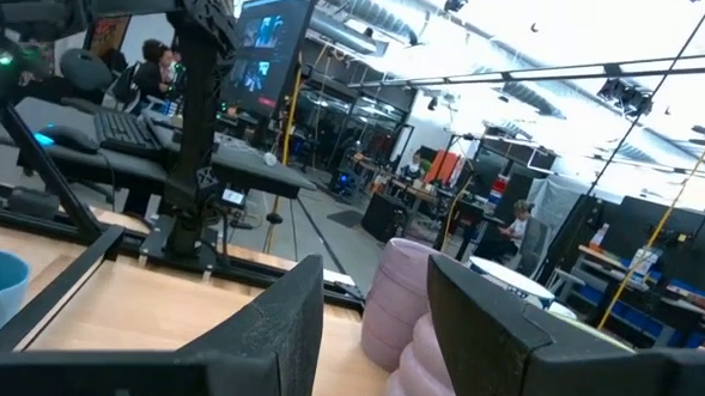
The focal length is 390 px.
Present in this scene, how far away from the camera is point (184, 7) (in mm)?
471

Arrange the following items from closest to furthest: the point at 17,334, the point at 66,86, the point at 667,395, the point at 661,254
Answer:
the point at 667,395 < the point at 17,334 < the point at 661,254 < the point at 66,86

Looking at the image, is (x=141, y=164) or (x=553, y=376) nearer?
(x=553, y=376)

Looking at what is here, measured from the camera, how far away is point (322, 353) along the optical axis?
329 mm

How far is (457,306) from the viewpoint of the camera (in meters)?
0.084

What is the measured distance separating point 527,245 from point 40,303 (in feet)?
11.595

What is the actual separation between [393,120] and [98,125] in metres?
4.139

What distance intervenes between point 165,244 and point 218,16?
1.270 feet

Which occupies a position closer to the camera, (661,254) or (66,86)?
(661,254)

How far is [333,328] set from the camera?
1.234ft

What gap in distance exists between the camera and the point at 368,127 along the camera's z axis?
16.149 feet

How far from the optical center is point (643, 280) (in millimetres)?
2360

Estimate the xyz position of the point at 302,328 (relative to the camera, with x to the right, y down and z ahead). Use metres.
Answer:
(-0.009, 0.024, 0.072)

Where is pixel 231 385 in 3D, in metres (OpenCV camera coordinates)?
(-0.012, 0.019, 0.039)

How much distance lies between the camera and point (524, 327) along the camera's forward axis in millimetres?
65

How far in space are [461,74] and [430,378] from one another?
481.5 centimetres

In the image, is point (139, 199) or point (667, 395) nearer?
point (667, 395)

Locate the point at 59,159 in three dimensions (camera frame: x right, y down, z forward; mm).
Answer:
(-611, -80, 786)

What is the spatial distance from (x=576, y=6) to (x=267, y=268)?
3887mm

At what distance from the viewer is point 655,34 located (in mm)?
3225

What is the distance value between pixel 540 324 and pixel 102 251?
0.982ft

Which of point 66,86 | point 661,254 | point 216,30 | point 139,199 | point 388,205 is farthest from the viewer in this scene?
point 388,205

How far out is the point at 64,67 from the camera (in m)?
2.759
